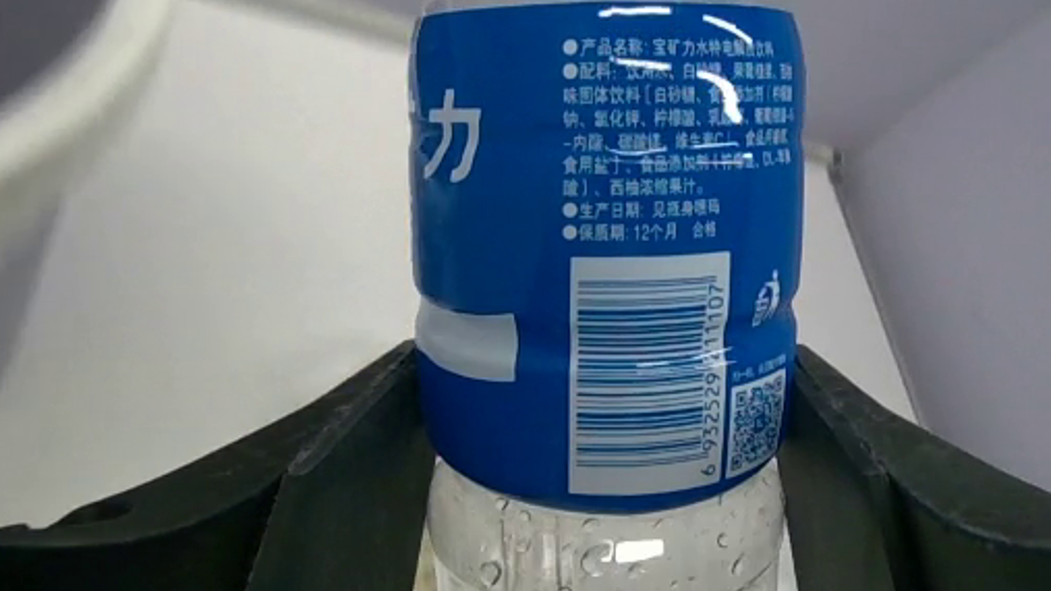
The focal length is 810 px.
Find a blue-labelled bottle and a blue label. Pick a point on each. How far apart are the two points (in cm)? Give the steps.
Blue-labelled bottle: pixel (606, 59), depth: about 9.7 cm
Blue label: pixel (606, 148), depth: about 9.8 cm
Difference in the image plane: about 1.0 cm
Depth difference = 9.8 - 9.7 = 0.1 cm
Straight-line distance = sqrt(difference in the image plane^2 + depth difference^2) = sqrt(1.0^2 + 0.1^2) = 1.0 cm
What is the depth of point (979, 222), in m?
0.873
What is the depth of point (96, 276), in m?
0.447
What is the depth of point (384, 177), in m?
0.596
